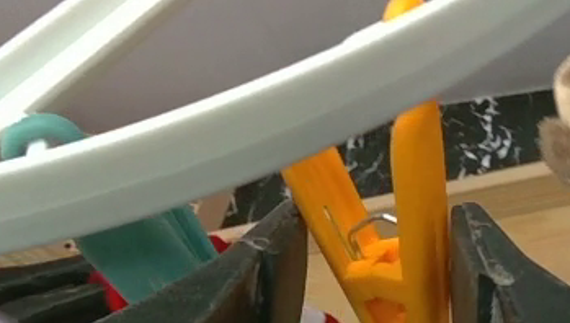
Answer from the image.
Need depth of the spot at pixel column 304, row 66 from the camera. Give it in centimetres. 11.3
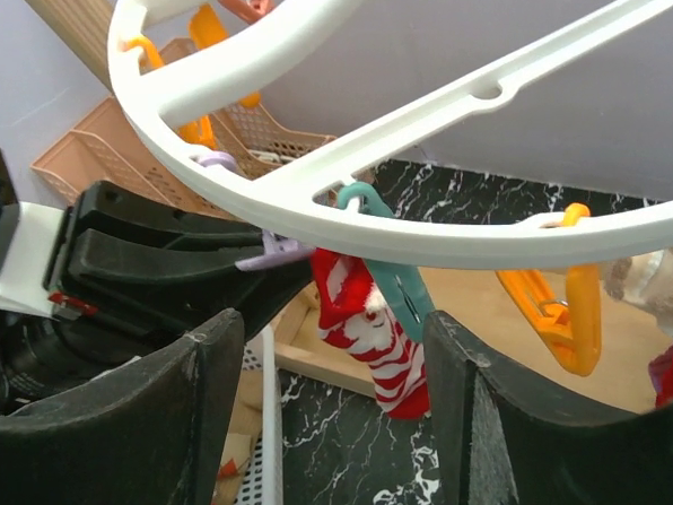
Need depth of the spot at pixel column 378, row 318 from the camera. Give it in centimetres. 25.5
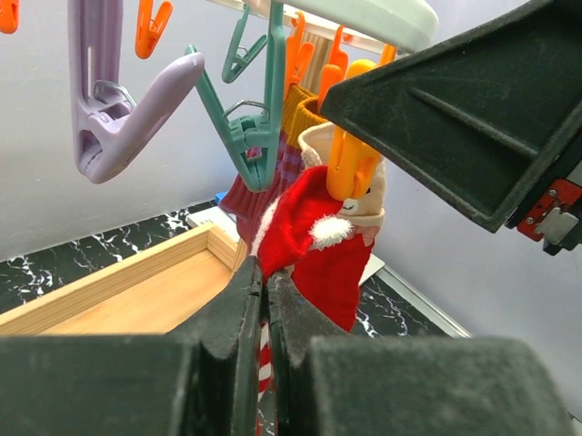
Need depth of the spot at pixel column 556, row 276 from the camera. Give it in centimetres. 56.7
